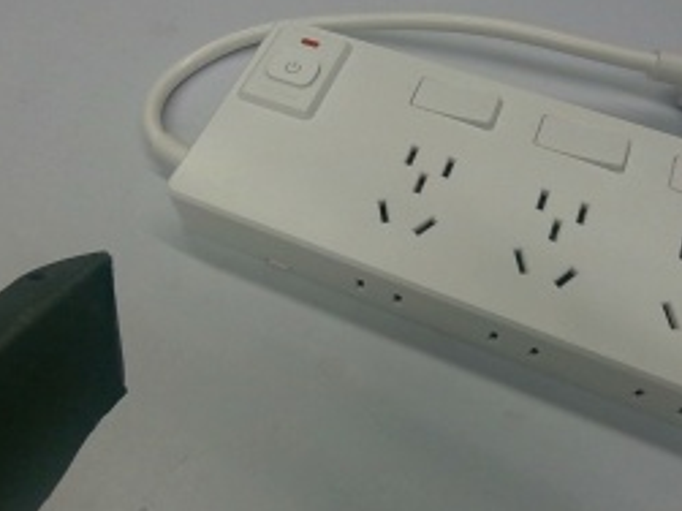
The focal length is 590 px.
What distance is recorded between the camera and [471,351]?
7.50 inches

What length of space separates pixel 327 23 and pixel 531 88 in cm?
8.7

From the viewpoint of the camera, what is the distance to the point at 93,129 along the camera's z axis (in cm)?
23.4

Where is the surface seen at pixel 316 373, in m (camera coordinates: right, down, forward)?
(-0.008, 0.037, 0.189)

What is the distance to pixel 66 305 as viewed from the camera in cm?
7.7

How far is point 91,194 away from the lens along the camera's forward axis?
0.221m

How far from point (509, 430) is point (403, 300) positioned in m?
0.050

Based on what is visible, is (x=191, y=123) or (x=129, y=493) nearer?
(x=129, y=493)

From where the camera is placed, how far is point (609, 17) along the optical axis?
0.251 meters

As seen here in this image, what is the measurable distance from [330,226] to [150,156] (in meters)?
0.088

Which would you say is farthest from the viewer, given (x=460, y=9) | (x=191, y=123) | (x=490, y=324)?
(x=460, y=9)

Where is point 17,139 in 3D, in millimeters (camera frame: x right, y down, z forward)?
(-128, -46, 233)

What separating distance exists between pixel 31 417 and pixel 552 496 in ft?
0.488

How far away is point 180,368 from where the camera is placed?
0.191m

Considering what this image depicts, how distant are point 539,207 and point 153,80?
0.163 metres

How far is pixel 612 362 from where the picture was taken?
0.164 metres

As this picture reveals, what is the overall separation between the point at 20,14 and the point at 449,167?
211 millimetres

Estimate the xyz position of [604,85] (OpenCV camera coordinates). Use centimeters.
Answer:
(10.7, -6.9, 23.5)

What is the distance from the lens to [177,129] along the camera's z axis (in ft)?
0.760

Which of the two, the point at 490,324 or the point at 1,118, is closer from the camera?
the point at 490,324

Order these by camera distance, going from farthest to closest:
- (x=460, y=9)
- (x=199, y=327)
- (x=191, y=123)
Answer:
(x=460, y=9) → (x=191, y=123) → (x=199, y=327)

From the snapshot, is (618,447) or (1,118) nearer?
(618,447)

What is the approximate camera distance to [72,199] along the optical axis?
220mm
